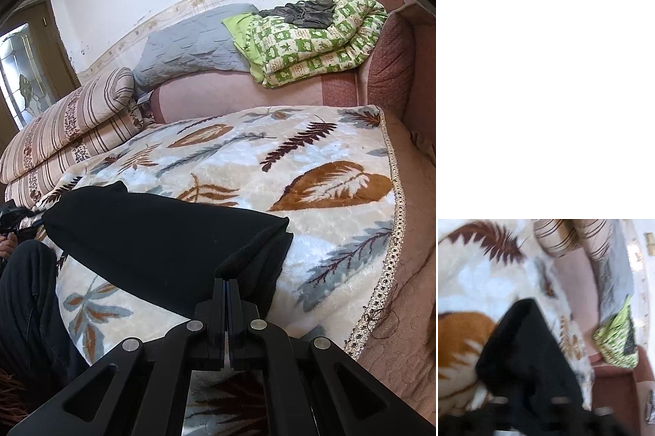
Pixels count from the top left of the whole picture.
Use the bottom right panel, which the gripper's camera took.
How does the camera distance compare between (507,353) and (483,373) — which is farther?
(507,353)

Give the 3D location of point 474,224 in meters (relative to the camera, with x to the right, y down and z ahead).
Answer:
(-0.057, -0.090, 0.084)

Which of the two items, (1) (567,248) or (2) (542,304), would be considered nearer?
(2) (542,304)

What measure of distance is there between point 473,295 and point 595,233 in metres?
0.351

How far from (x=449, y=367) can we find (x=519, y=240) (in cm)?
24.3

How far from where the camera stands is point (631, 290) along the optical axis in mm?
763

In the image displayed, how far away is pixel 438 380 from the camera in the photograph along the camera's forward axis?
0.213 feet

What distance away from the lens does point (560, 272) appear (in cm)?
62.1

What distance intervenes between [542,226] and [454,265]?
0.304 meters

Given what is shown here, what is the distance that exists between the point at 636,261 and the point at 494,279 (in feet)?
3.334

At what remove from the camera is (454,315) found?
0.289 feet

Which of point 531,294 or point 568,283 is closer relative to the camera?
point 531,294

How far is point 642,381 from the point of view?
0.784 m

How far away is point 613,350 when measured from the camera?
74.1 cm

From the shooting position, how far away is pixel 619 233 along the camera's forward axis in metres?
0.591

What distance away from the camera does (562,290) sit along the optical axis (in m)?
0.527

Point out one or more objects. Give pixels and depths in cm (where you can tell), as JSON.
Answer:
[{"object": "black pants", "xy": [527, 353]}, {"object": "striped folded quilt", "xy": [559, 221], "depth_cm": 29.7}, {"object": "green patterned quilt", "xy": [618, 342], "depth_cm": 72.4}, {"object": "grey quilted cover", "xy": [613, 273], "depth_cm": 60.9}]

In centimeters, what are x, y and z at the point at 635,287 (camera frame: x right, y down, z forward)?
(66.2, -30.2, 85.3)
